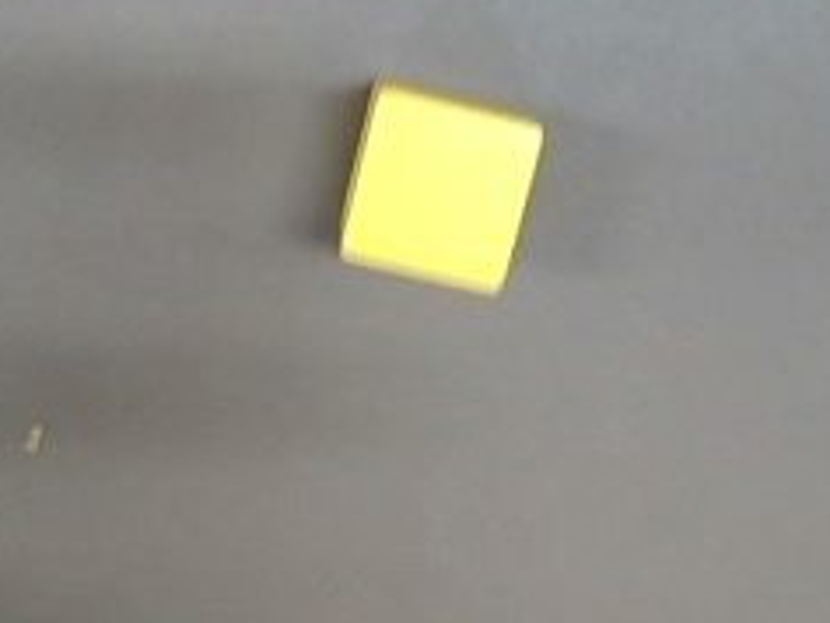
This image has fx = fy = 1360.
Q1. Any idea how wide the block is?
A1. 5.3 centimetres

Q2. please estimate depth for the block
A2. I'd estimate 39.2 centimetres.

